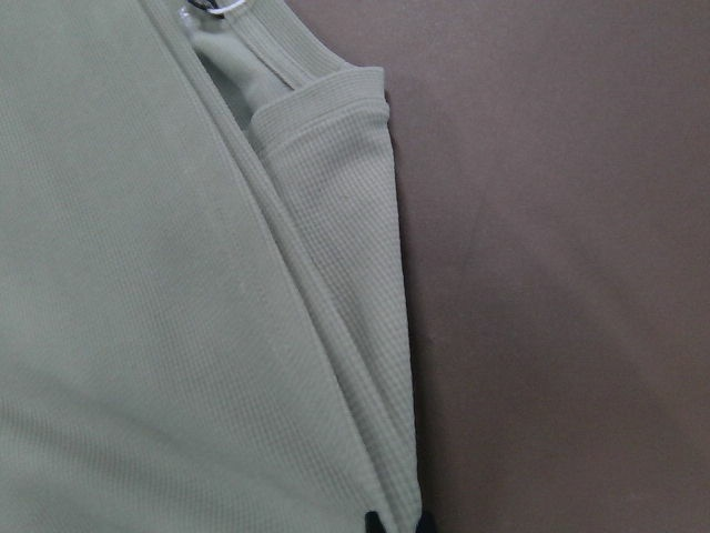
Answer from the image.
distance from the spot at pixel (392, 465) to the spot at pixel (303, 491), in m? 0.036 m
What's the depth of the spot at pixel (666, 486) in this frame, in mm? 182 mm
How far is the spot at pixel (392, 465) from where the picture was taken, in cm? 15.7 cm
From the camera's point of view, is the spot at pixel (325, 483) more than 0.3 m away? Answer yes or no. no
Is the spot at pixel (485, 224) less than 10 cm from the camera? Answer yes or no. no
